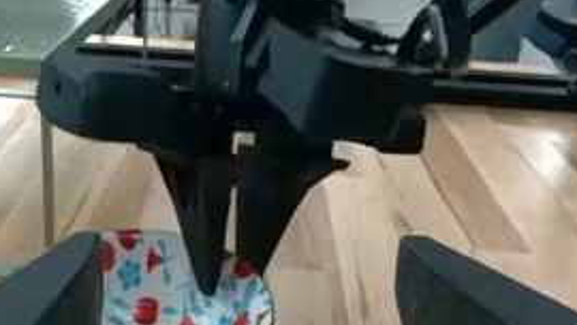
camera to the surface at (424, 257) distance pls 10.1 cm
Checking: how far is the surface at (503, 197) from the surface at (554, 165)? 9.9 cm
Depth check: which is nearer the camera, the surface at (503, 197) or the surface at (261, 276)? the surface at (261, 276)
Say the depth of the surface at (554, 165). 64.1 cm
Which one is closer to the lens, the surface at (248, 191) or the surface at (11, 285), in this image? the surface at (11, 285)
Give an estimate of the distance between the surface at (11, 285) and the surface at (248, 191). 26.0 cm
In this photo, does the surface at (558, 50) lie less than 40 cm from the point the shot was taken from? Return a boolean. false
